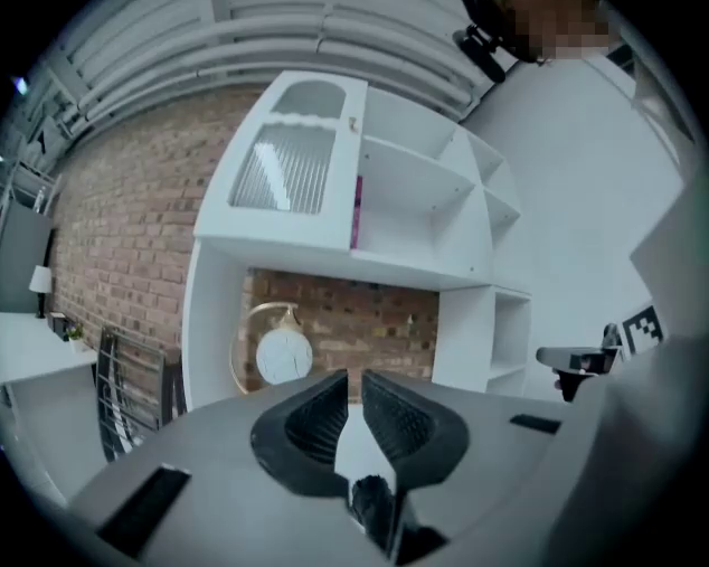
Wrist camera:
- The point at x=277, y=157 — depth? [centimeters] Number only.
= 29.3
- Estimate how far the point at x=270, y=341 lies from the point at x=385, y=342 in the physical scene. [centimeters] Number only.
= 44.2
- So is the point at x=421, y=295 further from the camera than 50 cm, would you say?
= Yes.
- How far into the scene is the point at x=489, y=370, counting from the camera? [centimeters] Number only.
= 36.3
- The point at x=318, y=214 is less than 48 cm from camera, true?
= Yes.
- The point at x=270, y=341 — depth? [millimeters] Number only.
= 334
